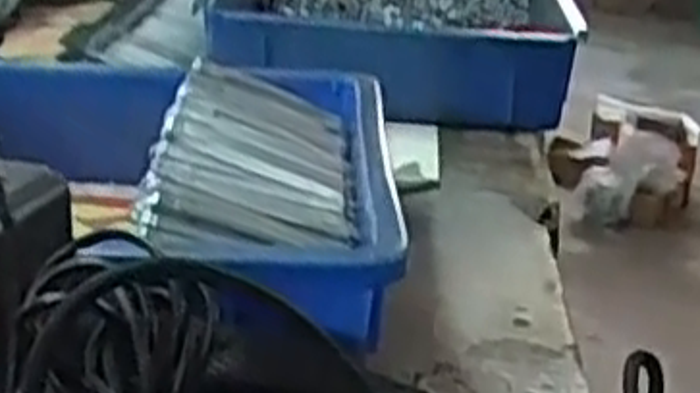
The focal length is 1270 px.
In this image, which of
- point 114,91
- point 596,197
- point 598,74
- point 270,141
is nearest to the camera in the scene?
point 270,141

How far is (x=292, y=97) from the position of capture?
699mm

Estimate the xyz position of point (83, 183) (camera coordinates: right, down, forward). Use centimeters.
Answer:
(-15.2, -0.7, 73.5)

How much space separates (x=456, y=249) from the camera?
65.9 centimetres

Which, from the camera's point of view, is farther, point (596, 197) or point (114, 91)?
point (596, 197)

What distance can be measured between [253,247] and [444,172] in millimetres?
309

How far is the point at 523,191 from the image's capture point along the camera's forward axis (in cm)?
78.2

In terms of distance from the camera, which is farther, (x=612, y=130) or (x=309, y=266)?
(x=612, y=130)

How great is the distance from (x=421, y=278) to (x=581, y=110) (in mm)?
1924

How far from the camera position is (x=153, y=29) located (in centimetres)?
97.2

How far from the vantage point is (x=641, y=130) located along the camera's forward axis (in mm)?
2408

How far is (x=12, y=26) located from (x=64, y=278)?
2.515ft

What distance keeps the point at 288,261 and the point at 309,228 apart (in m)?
0.046

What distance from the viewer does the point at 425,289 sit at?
624mm

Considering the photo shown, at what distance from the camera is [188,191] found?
53.3cm

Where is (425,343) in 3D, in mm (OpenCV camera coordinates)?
(35, 68, 579)

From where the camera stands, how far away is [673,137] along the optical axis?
2.453m

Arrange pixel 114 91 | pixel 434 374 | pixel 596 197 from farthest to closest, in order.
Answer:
pixel 596 197 → pixel 114 91 → pixel 434 374

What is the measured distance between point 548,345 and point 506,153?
0.937 ft

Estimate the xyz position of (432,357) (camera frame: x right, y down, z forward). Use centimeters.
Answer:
(3.8, 7.3, 57.2)

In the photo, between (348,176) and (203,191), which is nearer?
(203,191)

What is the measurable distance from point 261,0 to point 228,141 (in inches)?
22.34

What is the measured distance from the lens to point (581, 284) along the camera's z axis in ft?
6.670
